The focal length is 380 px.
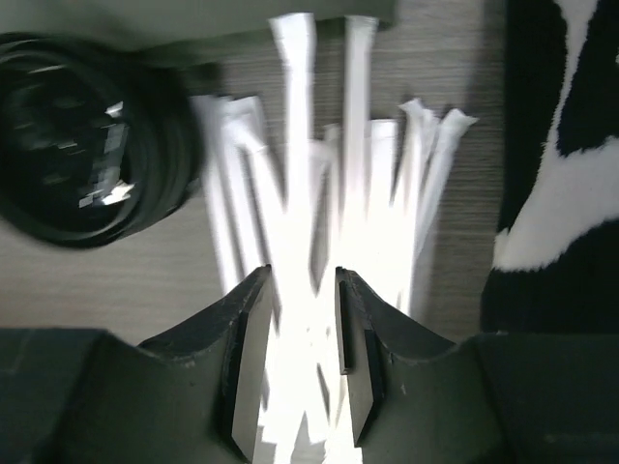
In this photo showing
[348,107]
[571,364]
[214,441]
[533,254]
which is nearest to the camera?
[571,364]

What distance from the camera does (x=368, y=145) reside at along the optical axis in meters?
0.196

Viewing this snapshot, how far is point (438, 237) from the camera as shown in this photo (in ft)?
0.723

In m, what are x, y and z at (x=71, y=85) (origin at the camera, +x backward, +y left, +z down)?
(-0.158, 0.101, -0.061)

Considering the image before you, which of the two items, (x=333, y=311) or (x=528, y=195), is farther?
(x=333, y=311)

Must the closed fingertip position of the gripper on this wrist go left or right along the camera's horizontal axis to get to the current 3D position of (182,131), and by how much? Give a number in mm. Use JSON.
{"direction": "left", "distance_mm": 59}

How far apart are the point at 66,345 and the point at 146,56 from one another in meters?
0.181

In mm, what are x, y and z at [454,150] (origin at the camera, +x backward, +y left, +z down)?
(-201, -76, -43)

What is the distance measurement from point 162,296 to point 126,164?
126 mm

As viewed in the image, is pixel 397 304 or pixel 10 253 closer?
pixel 397 304

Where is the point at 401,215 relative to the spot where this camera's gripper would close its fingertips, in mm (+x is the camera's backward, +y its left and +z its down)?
(-63, -54, -27)

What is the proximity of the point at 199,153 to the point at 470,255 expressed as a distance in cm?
16.5

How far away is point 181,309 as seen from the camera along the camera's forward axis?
27.0 cm

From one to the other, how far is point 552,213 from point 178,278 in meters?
0.222

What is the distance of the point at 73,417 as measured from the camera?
3.4cm

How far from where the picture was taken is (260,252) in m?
0.239

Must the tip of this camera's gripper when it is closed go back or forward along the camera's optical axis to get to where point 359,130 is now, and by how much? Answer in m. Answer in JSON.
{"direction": "forward", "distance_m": 0.043}

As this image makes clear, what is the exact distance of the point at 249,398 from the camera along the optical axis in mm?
101

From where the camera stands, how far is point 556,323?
128 millimetres

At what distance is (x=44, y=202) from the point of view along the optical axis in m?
0.177

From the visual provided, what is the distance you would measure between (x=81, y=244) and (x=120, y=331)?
13.7 centimetres

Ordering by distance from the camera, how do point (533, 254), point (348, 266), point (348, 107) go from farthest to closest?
point (348, 266), point (348, 107), point (533, 254)

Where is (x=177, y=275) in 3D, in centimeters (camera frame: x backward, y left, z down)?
(-25.9, 9.2, 3.0)

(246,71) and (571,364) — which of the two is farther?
(246,71)

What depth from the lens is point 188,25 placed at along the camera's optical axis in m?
0.166

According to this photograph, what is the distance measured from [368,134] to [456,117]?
4.7cm

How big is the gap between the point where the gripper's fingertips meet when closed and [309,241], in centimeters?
7.8
